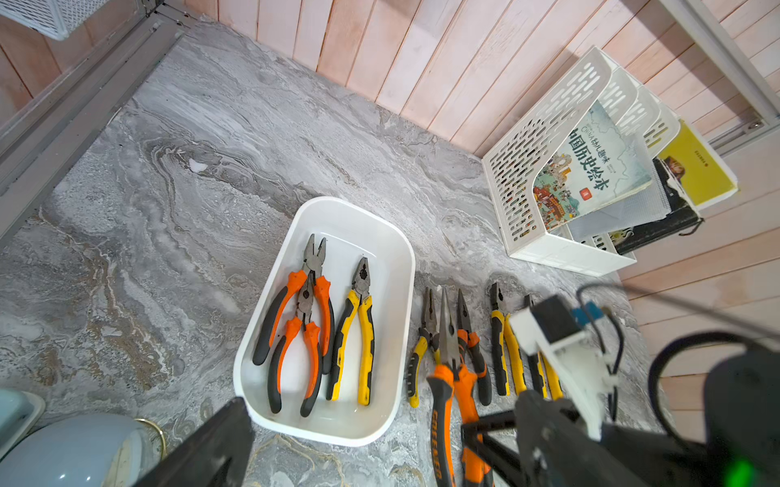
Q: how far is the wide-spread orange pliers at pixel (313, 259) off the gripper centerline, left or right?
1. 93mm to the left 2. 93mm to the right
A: 1
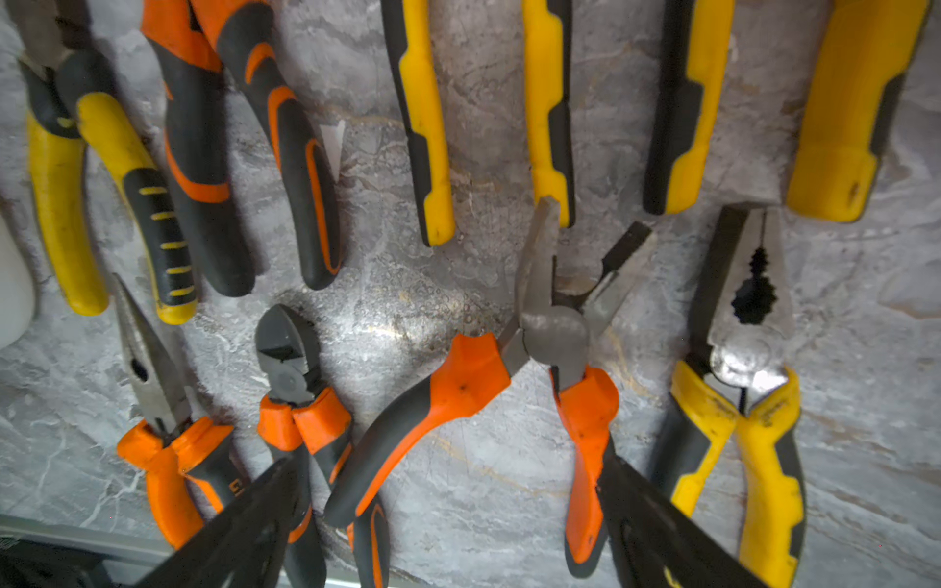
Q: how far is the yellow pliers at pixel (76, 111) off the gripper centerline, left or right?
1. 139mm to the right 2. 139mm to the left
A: 2
